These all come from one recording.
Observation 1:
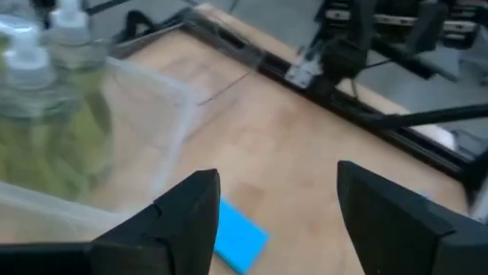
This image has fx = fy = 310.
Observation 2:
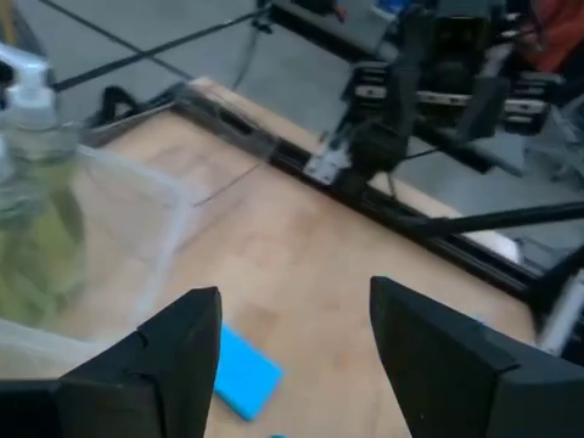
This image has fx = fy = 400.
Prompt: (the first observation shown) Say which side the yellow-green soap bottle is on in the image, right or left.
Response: Left.

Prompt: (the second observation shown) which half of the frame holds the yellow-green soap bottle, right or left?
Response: Left.

